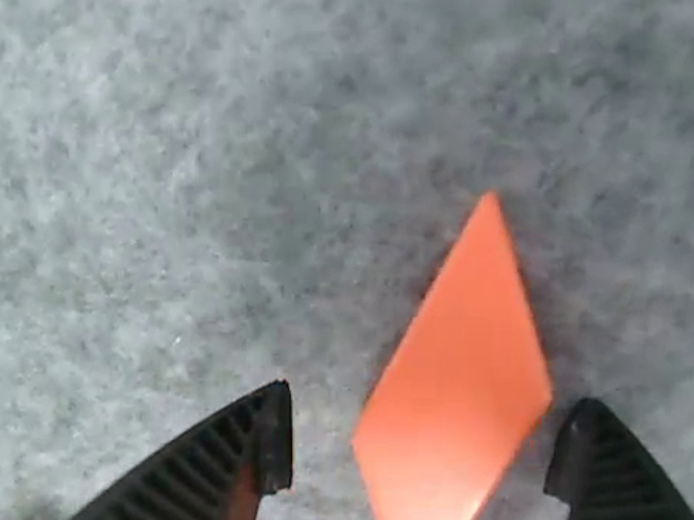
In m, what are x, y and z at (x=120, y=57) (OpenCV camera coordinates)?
(-0.043, -0.038, 0.132)

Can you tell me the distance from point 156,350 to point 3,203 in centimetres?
4.4

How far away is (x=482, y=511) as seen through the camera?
0.127 meters

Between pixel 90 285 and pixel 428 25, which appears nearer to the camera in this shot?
pixel 428 25

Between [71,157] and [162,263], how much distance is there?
2.8 centimetres

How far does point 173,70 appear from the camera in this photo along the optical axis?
130 mm

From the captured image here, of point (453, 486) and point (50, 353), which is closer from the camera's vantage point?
point (453, 486)

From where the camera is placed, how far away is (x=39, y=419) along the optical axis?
14.6 centimetres

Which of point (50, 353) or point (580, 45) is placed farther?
point (50, 353)

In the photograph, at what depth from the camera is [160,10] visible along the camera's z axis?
0.129 m

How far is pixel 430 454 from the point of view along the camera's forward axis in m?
0.118

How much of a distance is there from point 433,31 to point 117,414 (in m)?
0.096

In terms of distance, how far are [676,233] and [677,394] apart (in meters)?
0.027

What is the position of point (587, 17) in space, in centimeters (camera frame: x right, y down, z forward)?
(3.8, -3.8, 11.3)

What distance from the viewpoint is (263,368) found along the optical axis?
13.3 centimetres

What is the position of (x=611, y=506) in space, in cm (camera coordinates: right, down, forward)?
(3.6, 3.4, 9.4)

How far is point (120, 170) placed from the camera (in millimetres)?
135

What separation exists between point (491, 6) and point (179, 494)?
9.0 centimetres

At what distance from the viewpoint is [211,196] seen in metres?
0.132

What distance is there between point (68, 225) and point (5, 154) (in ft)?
0.063

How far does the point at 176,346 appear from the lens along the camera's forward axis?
13.7 centimetres
